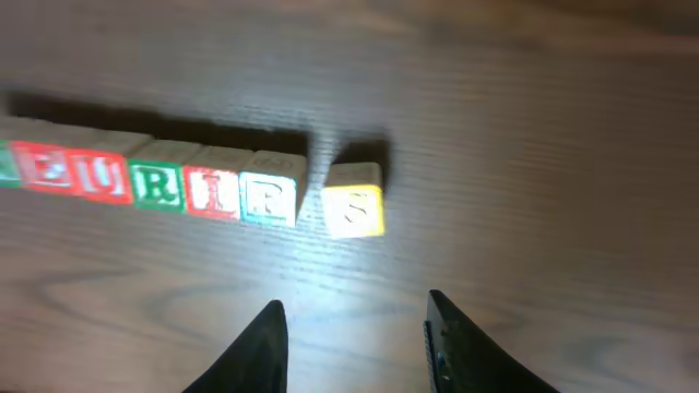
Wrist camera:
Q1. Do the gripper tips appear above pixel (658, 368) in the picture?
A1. Yes.

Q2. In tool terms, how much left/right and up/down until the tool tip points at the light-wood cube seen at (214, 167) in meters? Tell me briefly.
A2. Just 0.068 m to the left and 0.009 m up.

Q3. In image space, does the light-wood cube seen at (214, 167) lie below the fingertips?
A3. No.

